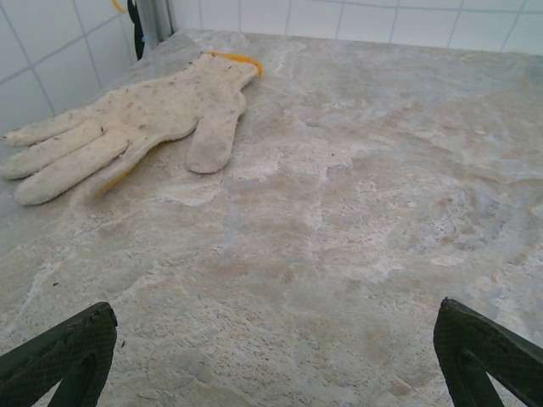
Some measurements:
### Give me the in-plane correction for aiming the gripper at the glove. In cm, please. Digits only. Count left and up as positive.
(12.4, 0.6)

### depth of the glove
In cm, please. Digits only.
25.5

